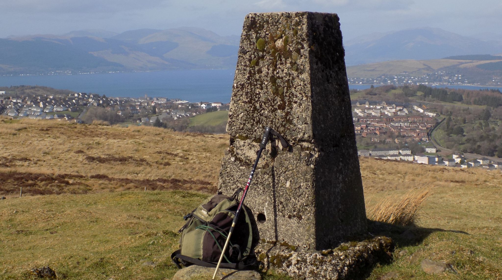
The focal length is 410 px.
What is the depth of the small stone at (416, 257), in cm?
526.6
